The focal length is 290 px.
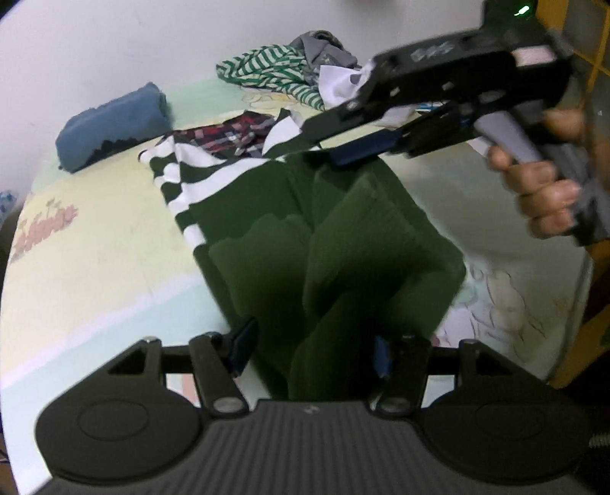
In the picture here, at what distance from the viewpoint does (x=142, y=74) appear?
42.5 cm

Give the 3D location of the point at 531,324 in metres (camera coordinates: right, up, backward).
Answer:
(0.214, -0.071, -0.212)

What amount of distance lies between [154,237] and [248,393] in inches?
6.86

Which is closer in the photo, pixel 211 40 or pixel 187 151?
pixel 187 151

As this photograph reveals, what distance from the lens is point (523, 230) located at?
0.998 ft

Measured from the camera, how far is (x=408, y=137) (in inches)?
7.56

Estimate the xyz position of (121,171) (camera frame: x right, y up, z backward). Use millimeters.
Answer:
(-266, 112, -311)

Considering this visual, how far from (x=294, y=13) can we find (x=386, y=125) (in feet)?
1.326

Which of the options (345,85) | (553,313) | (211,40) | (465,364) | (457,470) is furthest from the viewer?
(211,40)

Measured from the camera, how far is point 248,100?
0.470 m

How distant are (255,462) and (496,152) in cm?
17.9

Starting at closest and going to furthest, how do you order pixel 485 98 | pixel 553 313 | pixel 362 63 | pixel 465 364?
1. pixel 465 364
2. pixel 485 98
3. pixel 553 313
4. pixel 362 63

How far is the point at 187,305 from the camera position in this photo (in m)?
0.205

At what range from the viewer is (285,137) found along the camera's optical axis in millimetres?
334

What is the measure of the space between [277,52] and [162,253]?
490mm

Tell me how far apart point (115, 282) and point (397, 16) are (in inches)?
37.28

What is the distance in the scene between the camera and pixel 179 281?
217 mm

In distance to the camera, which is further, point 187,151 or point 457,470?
point 187,151

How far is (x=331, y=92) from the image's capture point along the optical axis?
409 millimetres

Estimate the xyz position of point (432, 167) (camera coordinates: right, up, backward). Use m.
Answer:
(0.168, 0.121, -0.366)

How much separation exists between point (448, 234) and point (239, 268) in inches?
8.53

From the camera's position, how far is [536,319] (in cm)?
21.6

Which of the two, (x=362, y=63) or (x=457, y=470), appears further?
(x=362, y=63)
